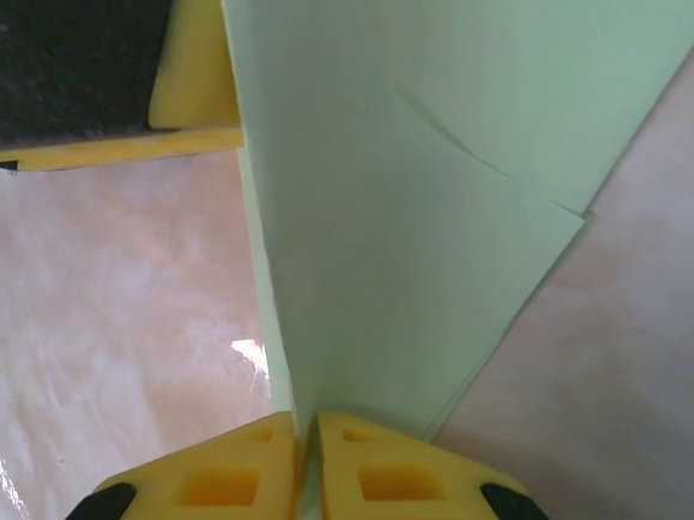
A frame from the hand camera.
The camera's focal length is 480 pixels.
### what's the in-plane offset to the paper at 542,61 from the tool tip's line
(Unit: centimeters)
right: 3.9, then up: 6.7

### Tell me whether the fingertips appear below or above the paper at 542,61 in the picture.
below

